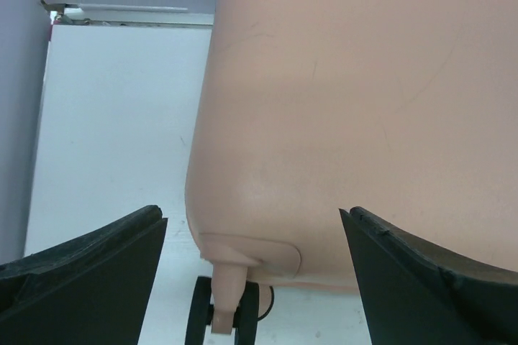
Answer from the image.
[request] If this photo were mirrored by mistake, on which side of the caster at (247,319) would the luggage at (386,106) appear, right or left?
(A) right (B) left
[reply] B
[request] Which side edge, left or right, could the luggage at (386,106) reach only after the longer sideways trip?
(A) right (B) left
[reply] B
